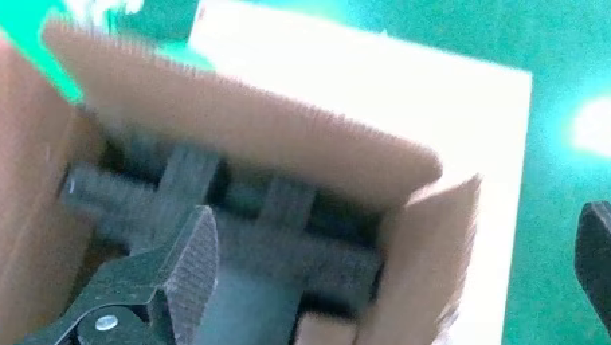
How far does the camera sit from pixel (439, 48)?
Around 53.3 centimetres.
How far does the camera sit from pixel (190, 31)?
Around 51.9 centimetres.
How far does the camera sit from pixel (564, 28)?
Around 54.4 centimetres.
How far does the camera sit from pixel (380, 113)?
Around 52.1 centimetres.
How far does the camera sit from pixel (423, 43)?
Around 53.2 centimetres.
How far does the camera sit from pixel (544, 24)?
Around 54.3 centimetres.
